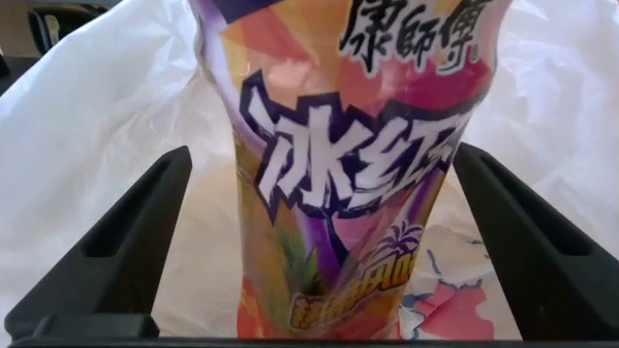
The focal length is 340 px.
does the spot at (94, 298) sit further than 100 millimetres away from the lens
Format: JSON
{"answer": false}

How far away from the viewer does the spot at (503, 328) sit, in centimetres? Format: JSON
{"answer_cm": 17.3}

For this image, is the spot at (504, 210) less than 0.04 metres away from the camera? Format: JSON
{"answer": false}

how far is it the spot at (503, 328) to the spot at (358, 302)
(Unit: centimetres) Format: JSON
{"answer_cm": 12.1}

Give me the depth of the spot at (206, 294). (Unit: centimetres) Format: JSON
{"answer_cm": 16.9}

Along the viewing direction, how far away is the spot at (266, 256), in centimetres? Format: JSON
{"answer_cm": 9.1}

